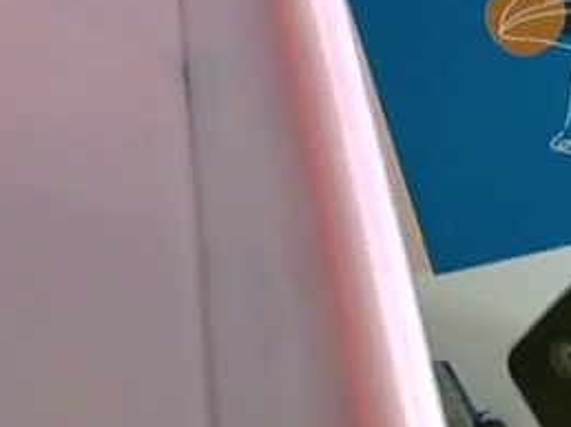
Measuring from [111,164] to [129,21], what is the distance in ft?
0.05

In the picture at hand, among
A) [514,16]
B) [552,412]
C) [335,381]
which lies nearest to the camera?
[335,381]

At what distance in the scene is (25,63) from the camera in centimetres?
6.8

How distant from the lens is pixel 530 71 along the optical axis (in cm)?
74.1

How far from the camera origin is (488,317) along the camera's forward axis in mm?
784

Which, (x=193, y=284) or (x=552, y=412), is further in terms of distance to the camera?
(x=552, y=412)

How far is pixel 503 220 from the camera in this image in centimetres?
76.6

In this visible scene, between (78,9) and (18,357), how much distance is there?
3.1cm

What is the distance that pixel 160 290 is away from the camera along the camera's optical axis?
60 mm

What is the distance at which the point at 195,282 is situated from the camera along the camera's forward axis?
6.1 centimetres

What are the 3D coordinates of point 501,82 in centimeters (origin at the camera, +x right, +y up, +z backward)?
(17.6, 10.9, -74.9)

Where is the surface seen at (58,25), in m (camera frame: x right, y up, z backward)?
(-0.019, 0.016, -0.071)

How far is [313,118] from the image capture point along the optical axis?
68mm

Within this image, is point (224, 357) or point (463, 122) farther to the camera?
point (463, 122)

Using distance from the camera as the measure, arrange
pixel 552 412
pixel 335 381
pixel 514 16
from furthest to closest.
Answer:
pixel 514 16
pixel 552 412
pixel 335 381

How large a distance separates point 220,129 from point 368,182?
12 mm

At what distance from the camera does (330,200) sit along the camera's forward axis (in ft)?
0.21

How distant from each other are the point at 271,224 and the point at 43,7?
2.8 centimetres

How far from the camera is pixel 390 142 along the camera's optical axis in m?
0.78

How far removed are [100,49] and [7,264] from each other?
0.02 metres

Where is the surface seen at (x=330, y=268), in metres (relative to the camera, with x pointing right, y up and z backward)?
(0.003, -0.004, -0.062)
